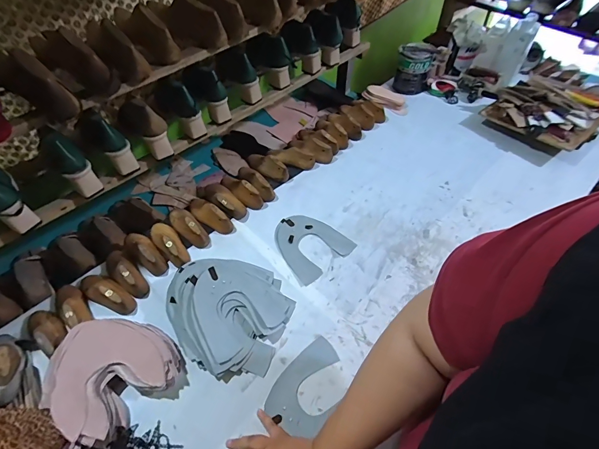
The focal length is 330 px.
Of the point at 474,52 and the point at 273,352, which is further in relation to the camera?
the point at 474,52

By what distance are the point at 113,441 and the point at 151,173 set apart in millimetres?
819

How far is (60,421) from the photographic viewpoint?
505 mm

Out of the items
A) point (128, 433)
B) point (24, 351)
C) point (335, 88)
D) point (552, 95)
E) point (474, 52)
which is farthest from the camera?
point (335, 88)

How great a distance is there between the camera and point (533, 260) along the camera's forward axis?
0.279 m

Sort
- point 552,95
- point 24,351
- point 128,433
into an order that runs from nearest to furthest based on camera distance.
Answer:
point 128,433 → point 24,351 → point 552,95

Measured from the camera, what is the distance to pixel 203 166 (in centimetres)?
114.7

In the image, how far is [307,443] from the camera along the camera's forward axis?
0.486 metres

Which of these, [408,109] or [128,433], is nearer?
[128,433]

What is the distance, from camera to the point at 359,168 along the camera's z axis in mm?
937

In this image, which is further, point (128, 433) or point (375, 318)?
point (375, 318)

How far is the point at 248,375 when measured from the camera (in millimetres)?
597

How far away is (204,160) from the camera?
116.7 centimetres

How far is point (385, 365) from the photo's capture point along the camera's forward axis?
16.65 inches

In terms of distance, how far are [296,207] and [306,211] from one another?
27 millimetres

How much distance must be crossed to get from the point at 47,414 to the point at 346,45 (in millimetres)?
1235

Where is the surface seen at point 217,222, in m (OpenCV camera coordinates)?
(-0.193, -0.006, 0.783)

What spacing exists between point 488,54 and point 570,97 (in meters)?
0.286

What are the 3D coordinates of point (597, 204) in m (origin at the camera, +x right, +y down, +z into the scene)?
(0.240, -0.016, 0.266)

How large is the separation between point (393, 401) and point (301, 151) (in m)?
0.658

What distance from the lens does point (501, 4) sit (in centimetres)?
135.8

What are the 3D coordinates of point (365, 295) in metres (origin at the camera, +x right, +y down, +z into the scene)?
(0.138, 0.150, 0.693)

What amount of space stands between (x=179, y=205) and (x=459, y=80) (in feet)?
3.478
